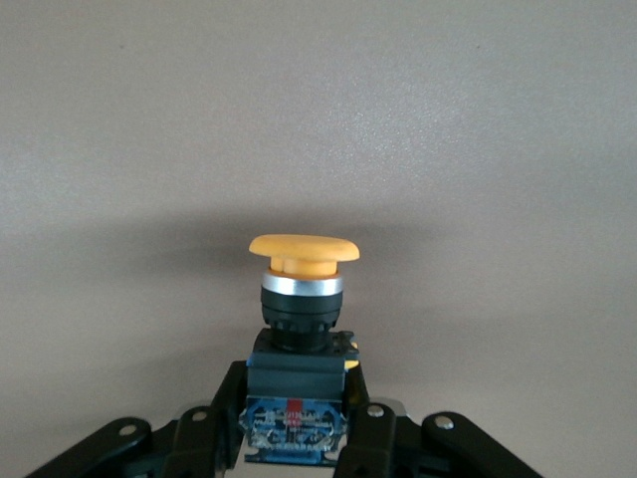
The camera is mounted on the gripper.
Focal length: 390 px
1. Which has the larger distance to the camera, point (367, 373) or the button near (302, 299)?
Point (367, 373)
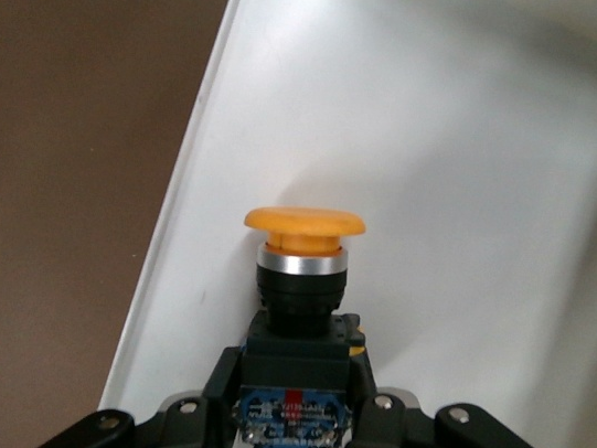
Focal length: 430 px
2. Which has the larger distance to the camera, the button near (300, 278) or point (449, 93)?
Point (449, 93)
